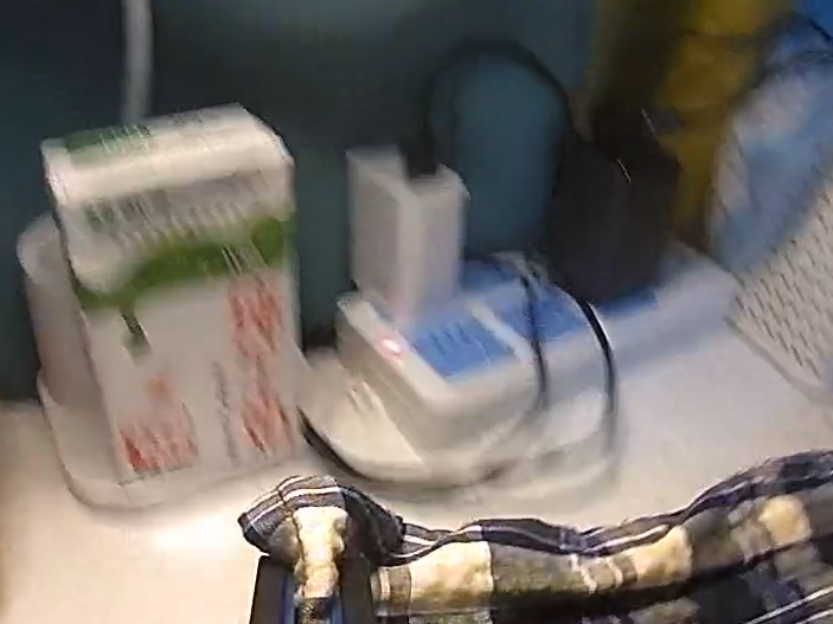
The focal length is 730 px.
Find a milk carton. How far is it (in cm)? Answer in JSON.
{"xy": [175, 213], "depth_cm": 19.3}
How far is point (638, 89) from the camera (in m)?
0.270
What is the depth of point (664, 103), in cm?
27.5
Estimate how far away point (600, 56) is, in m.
0.254
